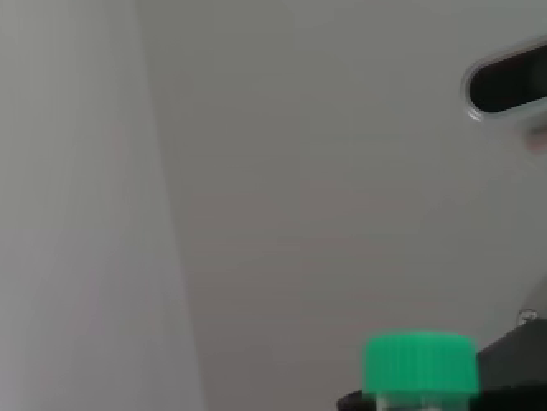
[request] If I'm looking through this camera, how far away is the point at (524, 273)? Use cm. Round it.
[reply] 101
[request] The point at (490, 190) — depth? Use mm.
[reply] 1003
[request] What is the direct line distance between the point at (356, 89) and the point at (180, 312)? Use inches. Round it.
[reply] 12
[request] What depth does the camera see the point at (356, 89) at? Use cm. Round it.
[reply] 101
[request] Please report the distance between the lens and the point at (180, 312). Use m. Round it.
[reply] 1.11
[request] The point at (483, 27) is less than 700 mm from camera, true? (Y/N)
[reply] N.
